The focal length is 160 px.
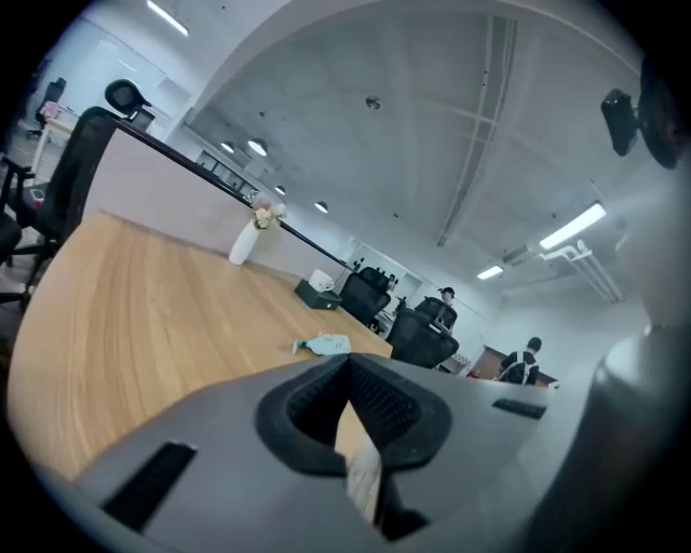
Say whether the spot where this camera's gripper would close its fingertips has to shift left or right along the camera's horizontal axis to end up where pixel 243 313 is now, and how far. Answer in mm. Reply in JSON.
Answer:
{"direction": "left", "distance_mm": 271}

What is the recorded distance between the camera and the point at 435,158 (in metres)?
2.294

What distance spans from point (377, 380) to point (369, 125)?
3605mm

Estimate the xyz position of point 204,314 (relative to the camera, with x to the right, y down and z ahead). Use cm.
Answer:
(-29.4, 8.5, 27.1)

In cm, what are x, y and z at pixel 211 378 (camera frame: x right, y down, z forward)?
(-20.1, 15.6, 17.6)

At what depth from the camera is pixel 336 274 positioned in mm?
1583

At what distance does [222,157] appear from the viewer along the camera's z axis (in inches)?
159.15

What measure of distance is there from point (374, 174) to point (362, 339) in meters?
4.024

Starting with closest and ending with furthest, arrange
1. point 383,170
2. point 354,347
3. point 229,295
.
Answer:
point 229,295 → point 354,347 → point 383,170

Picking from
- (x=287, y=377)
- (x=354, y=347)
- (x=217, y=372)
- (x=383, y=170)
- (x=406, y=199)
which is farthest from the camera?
(x=406, y=199)

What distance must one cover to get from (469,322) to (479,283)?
1.234 meters

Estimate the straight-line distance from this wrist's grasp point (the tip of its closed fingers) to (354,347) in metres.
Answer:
0.558

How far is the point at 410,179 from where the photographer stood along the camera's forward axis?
3.148 meters

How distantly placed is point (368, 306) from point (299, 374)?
1540 millimetres

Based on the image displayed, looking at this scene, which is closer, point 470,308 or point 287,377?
point 287,377

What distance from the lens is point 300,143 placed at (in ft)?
11.735

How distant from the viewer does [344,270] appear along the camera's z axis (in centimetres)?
169.9

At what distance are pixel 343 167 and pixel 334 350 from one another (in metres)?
4.623

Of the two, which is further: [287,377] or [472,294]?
[472,294]

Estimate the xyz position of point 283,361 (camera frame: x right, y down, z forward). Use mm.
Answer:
(-137, 191, 317)

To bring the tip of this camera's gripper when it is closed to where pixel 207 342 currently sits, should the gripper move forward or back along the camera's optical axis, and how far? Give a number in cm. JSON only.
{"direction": "forward", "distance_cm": 11.4}

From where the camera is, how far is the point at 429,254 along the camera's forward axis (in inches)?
189.64

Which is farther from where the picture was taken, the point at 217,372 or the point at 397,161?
the point at 397,161

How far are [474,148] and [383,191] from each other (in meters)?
2.660

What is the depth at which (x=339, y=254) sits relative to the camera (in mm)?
5393

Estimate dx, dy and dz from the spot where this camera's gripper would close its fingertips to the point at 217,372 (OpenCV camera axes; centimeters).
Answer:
(-21.0, 10.1, 8.3)

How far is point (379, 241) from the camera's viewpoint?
207.71 inches
